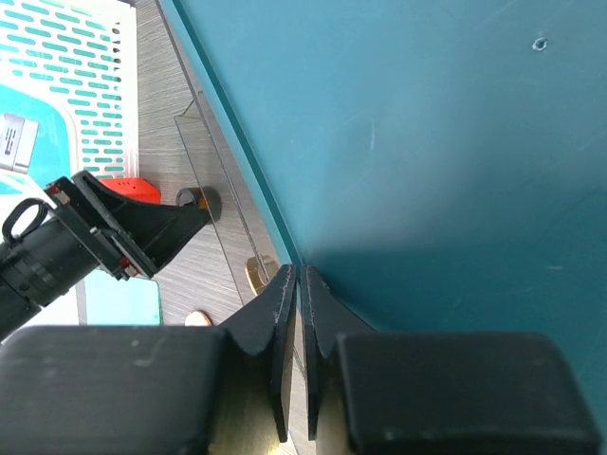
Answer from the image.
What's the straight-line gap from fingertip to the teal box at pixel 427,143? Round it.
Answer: About 7 cm
